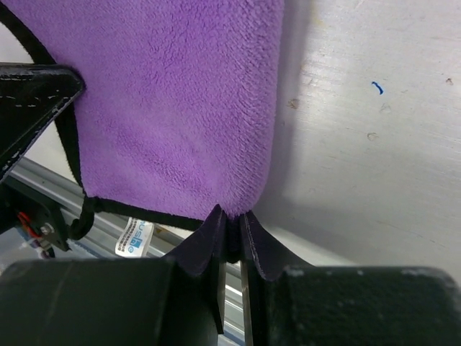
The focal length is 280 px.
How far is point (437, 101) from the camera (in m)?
0.089
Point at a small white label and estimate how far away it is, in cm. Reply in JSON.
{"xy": [135, 238], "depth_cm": 17.8}
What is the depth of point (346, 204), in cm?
12.4
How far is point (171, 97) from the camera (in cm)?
12.7
